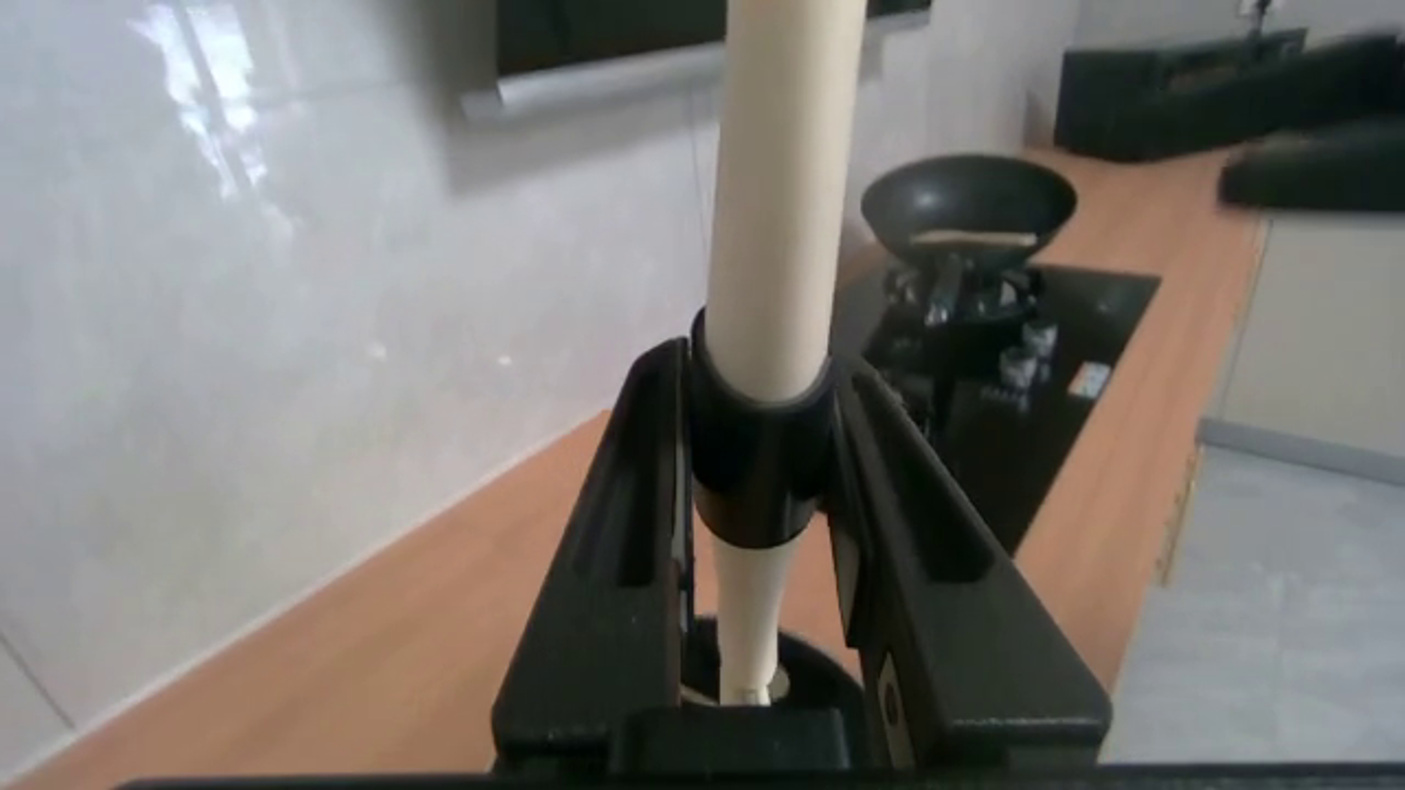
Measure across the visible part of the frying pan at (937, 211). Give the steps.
Actual size ≈ 29.0 cm
Edge pixels: (861, 205), (1065, 221)
Apparent size = sqrt((1065 - 861)^2 + (221 - 205)^2) = 205 px
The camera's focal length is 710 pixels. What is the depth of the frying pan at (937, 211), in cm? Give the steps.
Depth = focal length * actual size / apparent size = 710 * 29.0 / 205 = 100.4 cm
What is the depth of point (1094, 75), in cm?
162.9
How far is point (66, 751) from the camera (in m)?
0.496
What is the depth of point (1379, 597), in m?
1.365
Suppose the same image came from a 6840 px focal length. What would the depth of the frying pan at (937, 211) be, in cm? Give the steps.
Depth = focal length * actual size / apparent size = 6840 * 29.0 / 205 = 967.6 cm
